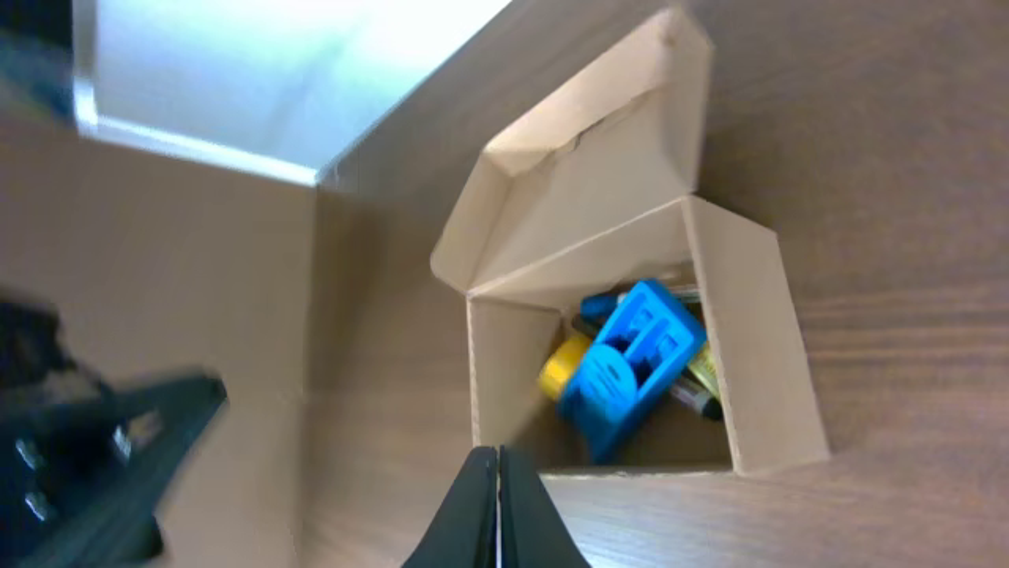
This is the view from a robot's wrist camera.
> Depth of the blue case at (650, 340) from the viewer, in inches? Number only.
12.5
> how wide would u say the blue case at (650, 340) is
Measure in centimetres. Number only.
5.5
